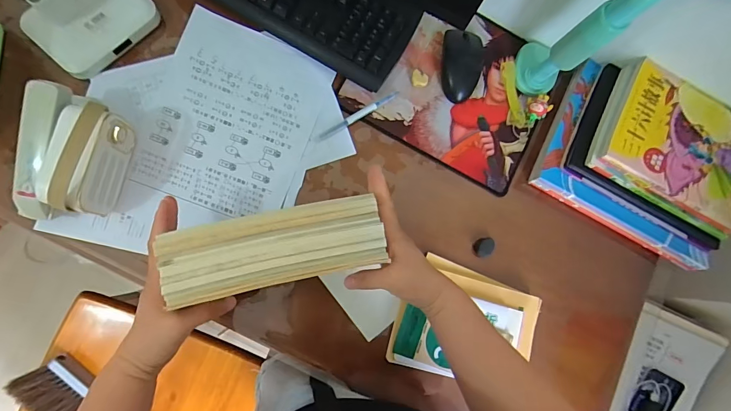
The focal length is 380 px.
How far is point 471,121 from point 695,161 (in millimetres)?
300

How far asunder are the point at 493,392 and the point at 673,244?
16.28 inches

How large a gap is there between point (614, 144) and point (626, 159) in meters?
0.03

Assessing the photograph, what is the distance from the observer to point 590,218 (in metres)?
0.56

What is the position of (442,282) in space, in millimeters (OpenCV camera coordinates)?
(78, 79, 384)

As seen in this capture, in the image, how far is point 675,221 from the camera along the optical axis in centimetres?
53.4

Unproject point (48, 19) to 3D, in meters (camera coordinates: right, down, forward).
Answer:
(-0.390, -0.229, 0.463)

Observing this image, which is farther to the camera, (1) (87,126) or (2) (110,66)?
(2) (110,66)

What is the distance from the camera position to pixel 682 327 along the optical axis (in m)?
0.79

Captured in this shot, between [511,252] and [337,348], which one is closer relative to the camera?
[337,348]

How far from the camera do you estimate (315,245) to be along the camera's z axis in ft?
1.20

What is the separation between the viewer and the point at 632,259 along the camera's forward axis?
56.4 cm

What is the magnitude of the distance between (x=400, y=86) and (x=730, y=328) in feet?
2.63

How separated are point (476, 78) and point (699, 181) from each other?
326 mm

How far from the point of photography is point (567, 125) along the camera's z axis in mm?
546

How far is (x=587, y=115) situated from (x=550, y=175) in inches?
4.19

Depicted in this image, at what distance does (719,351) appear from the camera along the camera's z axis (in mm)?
750

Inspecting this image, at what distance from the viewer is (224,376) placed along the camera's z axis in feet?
2.49

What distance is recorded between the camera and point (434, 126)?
0.55 meters

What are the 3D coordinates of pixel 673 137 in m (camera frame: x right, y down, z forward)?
(0.414, -0.092, 0.506)

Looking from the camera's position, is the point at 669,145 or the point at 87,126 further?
the point at 669,145
